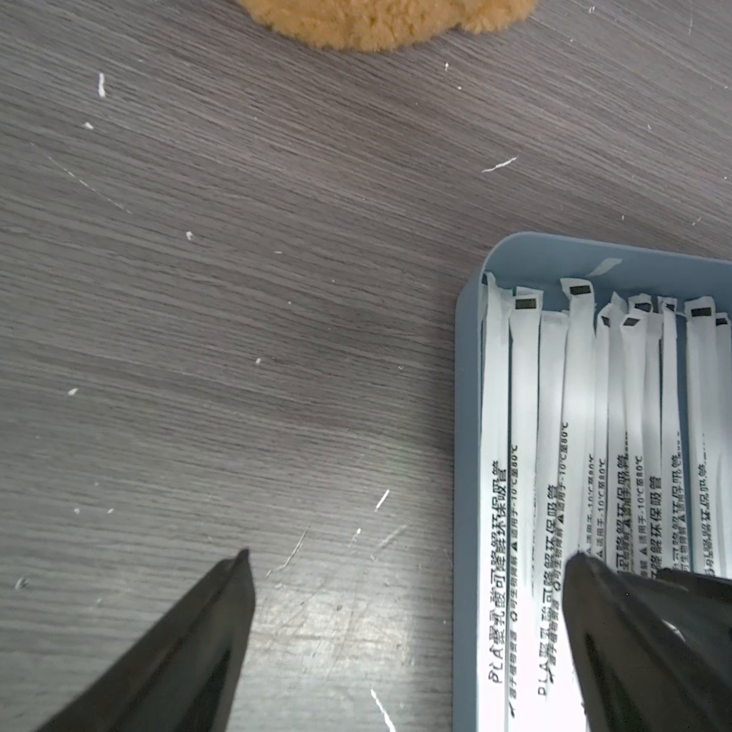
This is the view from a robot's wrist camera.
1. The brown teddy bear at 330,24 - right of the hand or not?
nope
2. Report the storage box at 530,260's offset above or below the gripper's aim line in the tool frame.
up by 3.7 centimeters
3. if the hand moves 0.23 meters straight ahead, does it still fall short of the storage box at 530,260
nope
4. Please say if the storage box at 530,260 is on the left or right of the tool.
right
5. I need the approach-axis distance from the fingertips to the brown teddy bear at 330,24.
about 16.4 centimeters
